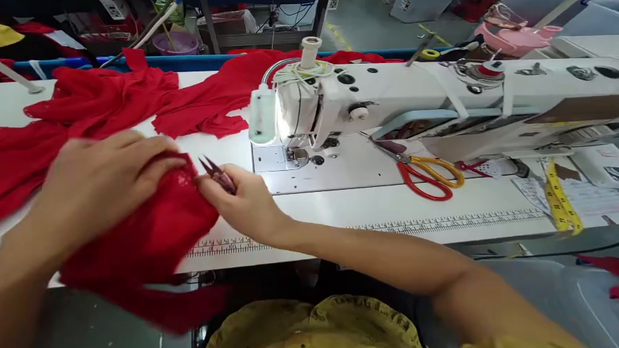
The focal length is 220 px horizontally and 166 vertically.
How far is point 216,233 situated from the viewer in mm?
326

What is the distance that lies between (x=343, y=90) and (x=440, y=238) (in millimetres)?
322

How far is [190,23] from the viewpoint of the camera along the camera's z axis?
1717 millimetres

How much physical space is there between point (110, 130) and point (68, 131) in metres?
0.058

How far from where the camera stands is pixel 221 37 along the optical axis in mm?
1297

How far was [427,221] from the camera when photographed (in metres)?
0.390

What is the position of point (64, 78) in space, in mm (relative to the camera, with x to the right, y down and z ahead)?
(-453, -230, 316)

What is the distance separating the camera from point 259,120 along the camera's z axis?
0.207 m

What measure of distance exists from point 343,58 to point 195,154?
0.406 metres

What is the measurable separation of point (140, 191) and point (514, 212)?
539mm

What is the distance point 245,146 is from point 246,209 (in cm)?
21.4

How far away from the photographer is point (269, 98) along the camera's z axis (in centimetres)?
21.4

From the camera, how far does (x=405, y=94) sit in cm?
21.4

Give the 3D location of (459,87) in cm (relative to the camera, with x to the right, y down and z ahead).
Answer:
(14.8, -11.6, 22.8)

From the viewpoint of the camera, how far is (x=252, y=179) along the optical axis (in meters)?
0.234

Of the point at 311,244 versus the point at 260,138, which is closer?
the point at 260,138

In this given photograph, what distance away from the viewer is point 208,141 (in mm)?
386

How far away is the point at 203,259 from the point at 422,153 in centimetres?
43.5

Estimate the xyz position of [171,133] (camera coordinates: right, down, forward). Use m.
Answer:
(-0.252, -0.096, 0.364)
